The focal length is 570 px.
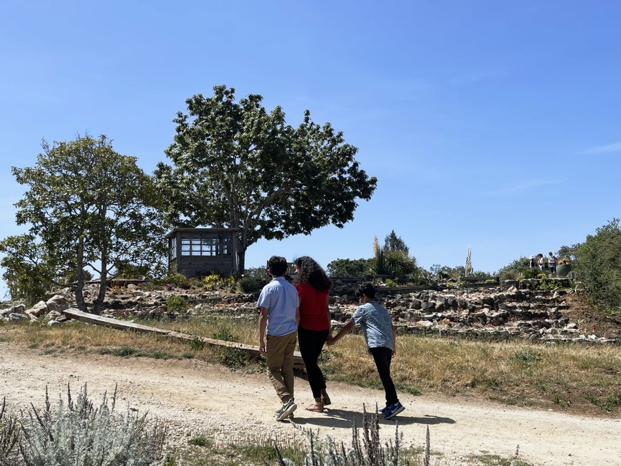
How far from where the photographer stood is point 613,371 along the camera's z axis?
10.1 meters

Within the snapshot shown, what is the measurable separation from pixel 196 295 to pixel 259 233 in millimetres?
13639

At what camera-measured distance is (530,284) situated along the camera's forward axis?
910 inches

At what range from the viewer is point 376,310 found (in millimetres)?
7219

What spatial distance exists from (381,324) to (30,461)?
167 inches

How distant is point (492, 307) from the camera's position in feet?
64.8

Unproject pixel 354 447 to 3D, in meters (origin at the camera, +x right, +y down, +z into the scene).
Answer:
(0.30, 1.44, 3.80)

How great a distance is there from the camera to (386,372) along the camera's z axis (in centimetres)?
702

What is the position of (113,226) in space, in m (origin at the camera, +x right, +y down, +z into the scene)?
(-6.96, -0.25, 19.98)

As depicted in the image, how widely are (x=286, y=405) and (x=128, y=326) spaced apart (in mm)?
6985

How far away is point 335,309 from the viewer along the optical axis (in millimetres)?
18859

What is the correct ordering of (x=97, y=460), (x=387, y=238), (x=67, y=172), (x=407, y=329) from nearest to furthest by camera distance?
1. (x=97, y=460)
2. (x=407, y=329)
3. (x=67, y=172)
4. (x=387, y=238)

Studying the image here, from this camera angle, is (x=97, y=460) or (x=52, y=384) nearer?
(x=97, y=460)

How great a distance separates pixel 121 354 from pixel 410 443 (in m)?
6.51

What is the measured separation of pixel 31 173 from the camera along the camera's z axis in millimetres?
19531

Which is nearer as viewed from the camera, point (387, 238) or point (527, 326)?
point (527, 326)

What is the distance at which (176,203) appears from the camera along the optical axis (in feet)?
111

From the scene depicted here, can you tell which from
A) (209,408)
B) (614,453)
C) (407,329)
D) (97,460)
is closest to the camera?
(97,460)

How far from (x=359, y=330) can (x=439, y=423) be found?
7549mm

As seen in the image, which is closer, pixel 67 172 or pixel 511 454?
pixel 511 454

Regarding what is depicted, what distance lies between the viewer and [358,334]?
1427 centimetres

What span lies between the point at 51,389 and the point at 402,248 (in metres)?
51.1

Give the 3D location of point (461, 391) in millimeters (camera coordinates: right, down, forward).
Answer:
(2502, 2613, 9367)
